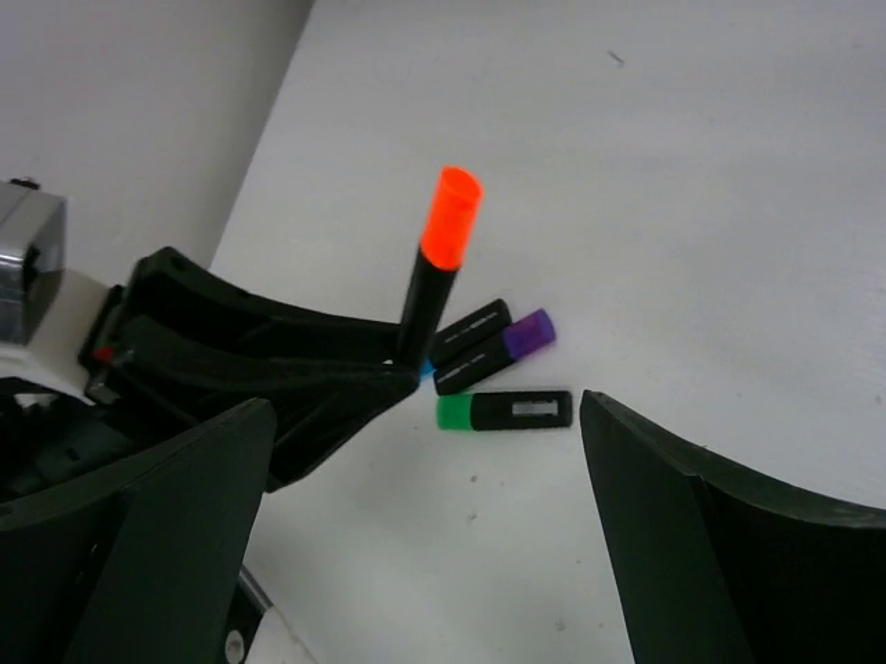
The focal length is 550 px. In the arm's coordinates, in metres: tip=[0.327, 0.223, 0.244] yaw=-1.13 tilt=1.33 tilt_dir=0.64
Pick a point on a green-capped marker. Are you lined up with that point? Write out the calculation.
Green-capped marker: at (504, 410)
Spot straight below the gripper: (682, 483)
Gap right in the picture ~ -0.104 m
Gap up in the picture ~ 0.057 m
Picture right, in the arm's axes = (cos(yaw), sin(yaw)) = (cos(-1.13), sin(-1.13)) = (0.427, -0.904)
Picture up, in the arm's axes = (-sin(yaw), cos(yaw)) = (0.904, 0.427)
Move = gap right * picture right + gap up * picture up = -0.104 * (0.427, -0.904) + 0.057 * (0.904, 0.427) = (0.007, 0.118) m
Target = tip + move = (0.327, 0.223) + (0.007, 0.118) = (0.334, 0.341) m
Length of the move = sqrt(0.007**2 + 0.118**2) = 0.118 m
Lined up (within 0.02 m)? 0.118 >= 0.02, so no
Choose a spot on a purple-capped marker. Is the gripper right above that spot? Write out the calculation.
Purple-capped marker: at (505, 345)
Spot straight below the gripper: (682, 483)
Gap right in the picture ~ -0.096 m
Gap up in the picture ~ 0.101 m
Picture right, in the arm's axes = (cos(yaw), sin(yaw)) = (cos(-1.13), sin(-1.13)) = (0.427, -0.904)
Picture up, in the arm's axes = (-sin(yaw), cos(yaw)) = (0.904, 0.427)
Move = gap right * picture right + gap up * picture up = -0.096 * (0.427, -0.904) + 0.101 * (0.904, 0.427) = (0.050, 0.130) m
Target = tip + move = (0.327, 0.223) + (0.050, 0.130) = (0.377, 0.353) m
Length of the move = sqrt(0.050**2 + 0.130**2) = 0.139 m
Lined up (within 0.02 m)? 0.139 >= 0.02, so no
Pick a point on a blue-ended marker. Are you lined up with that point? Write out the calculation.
Blue-ended marker: at (464, 328)
Spot straight below the gripper: (682, 483)
Gap right in the picture ~ -0.133 m
Gap up in the picture ~ 0.124 m
Picture right, in the arm's axes = (cos(yaw), sin(yaw)) = (cos(-1.13), sin(-1.13)) = (0.427, -0.904)
Picture up, in the arm's axes = (-sin(yaw), cos(yaw)) = (0.904, 0.427)
Move = gap right * picture right + gap up * picture up = -0.133 * (0.427, -0.904) + 0.124 * (0.904, 0.427) = (0.055, 0.173) m
Target = tip + move = (0.327, 0.223) + (0.055, 0.173) = (0.382, 0.396) m
Length of the move = sqrt(0.055**2 + 0.173**2) = 0.182 m
Lined up (within 0.02 m)? 0.182 >= 0.02, so no
